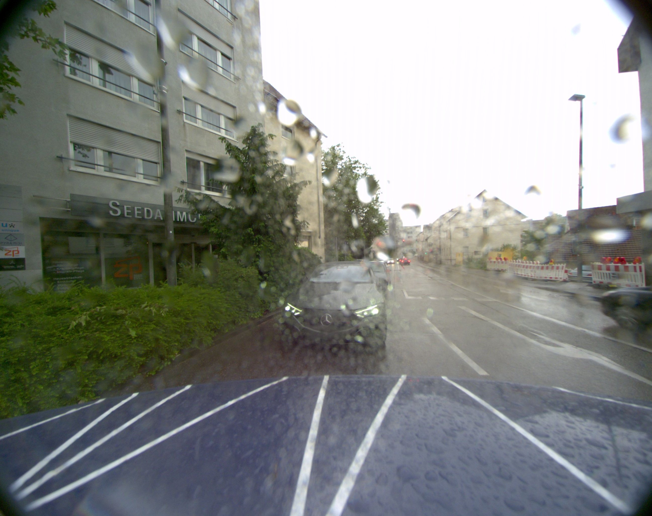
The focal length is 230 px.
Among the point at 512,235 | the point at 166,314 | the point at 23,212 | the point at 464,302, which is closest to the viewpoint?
the point at 166,314

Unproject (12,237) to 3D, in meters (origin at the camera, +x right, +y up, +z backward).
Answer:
(-7.88, 0.56, -5.74)

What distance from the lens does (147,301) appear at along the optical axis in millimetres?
3747

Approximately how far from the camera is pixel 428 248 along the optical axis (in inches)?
2489

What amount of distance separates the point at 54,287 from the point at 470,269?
32.0 meters

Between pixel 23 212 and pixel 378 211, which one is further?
pixel 378 211

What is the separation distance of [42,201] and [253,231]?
219 inches

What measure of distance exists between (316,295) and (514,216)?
139 feet

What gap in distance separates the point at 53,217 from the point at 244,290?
19.3ft

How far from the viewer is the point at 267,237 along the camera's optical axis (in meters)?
6.93

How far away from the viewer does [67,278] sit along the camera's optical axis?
8.26 m

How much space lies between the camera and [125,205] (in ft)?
24.0

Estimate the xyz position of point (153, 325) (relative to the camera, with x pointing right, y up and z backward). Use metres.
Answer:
(-2.50, -0.93, -3.30)

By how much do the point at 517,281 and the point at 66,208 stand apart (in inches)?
856

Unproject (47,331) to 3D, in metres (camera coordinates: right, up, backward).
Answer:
(-3.30, -0.83, -2.70)

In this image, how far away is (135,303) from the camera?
356 centimetres

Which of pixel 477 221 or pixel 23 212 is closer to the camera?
pixel 23 212

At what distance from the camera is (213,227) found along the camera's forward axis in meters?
7.06

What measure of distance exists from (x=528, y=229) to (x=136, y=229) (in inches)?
3738

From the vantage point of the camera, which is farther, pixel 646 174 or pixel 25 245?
pixel 646 174

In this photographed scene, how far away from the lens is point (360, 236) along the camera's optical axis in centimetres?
2561

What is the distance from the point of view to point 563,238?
88.0ft

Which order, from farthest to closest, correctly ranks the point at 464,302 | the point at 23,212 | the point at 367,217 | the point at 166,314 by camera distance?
the point at 367,217, the point at 464,302, the point at 23,212, the point at 166,314
